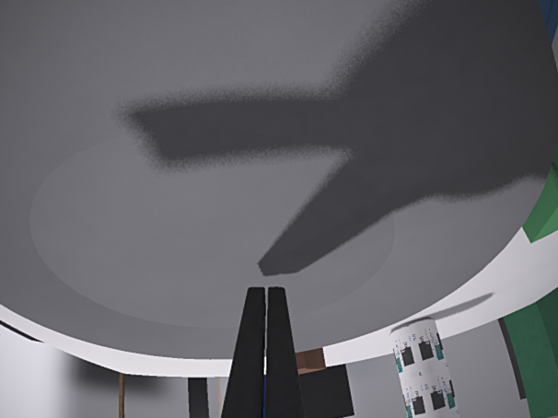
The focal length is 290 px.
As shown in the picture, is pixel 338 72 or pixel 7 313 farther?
pixel 7 313

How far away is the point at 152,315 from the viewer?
0.146 meters

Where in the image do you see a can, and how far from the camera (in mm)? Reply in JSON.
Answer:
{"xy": [424, 375], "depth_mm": 222}

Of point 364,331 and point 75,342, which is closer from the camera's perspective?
point 364,331

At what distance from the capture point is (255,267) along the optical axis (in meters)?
0.108

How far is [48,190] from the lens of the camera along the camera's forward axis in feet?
0.206

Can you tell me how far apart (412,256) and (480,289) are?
18.7 centimetres

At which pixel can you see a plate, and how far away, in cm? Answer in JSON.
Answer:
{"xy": [255, 154], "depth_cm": 6.4}

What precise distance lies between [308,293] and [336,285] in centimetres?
1.4

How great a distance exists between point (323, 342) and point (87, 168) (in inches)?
7.41

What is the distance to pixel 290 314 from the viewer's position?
0.529 feet

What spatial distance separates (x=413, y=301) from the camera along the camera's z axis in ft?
0.482

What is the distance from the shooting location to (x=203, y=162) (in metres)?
0.064

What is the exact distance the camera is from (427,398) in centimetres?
20.9

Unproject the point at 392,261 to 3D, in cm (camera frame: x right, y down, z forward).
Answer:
(5.0, 2.3, 11.8)

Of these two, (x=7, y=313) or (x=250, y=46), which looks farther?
(x=7, y=313)

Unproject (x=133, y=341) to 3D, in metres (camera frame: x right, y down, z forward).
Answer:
(-0.098, 0.090, 0.165)

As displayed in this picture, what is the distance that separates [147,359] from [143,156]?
338mm

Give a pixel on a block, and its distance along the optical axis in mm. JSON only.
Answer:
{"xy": [554, 192], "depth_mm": 67}

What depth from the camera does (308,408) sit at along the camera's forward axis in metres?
1.771
